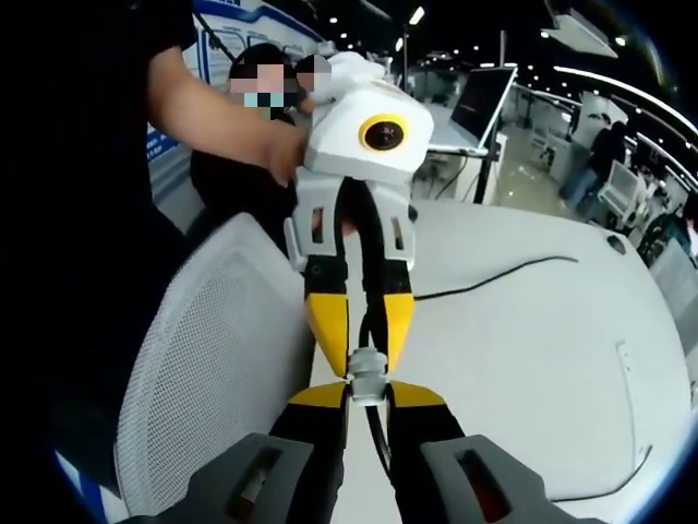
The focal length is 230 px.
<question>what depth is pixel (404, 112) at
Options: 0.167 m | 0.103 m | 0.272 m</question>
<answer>0.103 m</answer>
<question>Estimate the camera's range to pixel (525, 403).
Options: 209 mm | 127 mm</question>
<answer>209 mm</answer>
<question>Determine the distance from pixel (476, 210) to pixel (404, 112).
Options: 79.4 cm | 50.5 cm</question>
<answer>50.5 cm</answer>
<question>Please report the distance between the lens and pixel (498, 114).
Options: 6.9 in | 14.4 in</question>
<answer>14.4 in</answer>
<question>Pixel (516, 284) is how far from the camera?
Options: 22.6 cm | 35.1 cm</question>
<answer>35.1 cm</answer>
